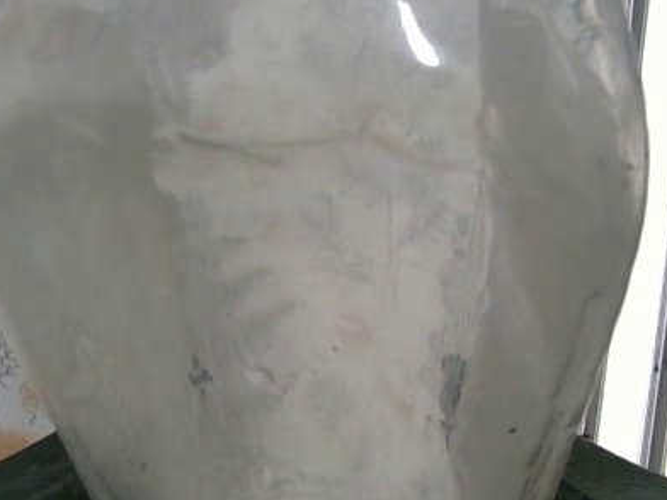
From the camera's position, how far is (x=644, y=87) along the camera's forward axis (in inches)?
11.48

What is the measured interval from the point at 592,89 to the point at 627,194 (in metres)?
0.048

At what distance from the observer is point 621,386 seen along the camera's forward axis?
0.293 m

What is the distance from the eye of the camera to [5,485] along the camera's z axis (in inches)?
2.88

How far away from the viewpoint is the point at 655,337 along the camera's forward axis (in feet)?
0.957

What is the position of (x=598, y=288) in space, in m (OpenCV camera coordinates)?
(0.116, 0.017, 0.295)

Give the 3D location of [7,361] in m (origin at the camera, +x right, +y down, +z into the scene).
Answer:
(-0.163, 0.056, 0.324)

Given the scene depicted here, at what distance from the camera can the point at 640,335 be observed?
0.292m

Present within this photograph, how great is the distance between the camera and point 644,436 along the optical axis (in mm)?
293

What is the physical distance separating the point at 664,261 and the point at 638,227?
0.71 inches

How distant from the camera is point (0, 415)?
324 mm

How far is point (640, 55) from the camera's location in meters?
0.292

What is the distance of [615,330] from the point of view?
29.3cm

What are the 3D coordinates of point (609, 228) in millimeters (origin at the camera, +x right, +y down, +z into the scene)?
(120, -9, 294)

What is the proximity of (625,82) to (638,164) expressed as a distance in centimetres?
3.5

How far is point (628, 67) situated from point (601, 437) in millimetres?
162
